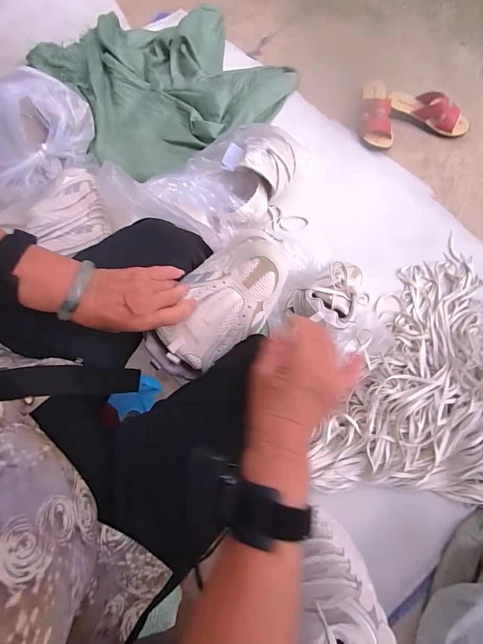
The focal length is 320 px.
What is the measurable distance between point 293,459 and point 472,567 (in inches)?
26.81

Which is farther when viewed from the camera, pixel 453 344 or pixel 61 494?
pixel 453 344

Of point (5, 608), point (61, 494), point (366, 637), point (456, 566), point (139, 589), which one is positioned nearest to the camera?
point (5, 608)

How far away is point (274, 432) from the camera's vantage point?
0.262 meters

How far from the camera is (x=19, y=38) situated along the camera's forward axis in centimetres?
101.8

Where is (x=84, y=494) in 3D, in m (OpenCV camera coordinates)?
(-0.113, 0.121, 0.246)

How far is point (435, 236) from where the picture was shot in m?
0.783

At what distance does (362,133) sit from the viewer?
0.815 m

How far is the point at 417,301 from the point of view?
0.764 meters

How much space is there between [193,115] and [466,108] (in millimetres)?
772

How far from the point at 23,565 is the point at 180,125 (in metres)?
0.971

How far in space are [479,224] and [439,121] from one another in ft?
0.995

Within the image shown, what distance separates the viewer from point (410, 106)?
2.721ft

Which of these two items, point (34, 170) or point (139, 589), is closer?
point (139, 589)

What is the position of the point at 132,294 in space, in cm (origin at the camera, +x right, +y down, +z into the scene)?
(-11.5, -3.2, 33.7)

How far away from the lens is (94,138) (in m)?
0.845

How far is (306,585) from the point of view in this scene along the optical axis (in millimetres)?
463

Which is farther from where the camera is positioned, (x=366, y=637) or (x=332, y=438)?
(x=332, y=438)

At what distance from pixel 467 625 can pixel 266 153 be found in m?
0.938

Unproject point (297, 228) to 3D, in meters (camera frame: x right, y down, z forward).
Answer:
(0.148, -0.251, 0.812)

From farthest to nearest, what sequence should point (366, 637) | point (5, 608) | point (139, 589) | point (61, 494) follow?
point (366, 637)
point (139, 589)
point (61, 494)
point (5, 608)

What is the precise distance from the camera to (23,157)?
2.257 feet

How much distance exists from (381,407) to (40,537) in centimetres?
63.3
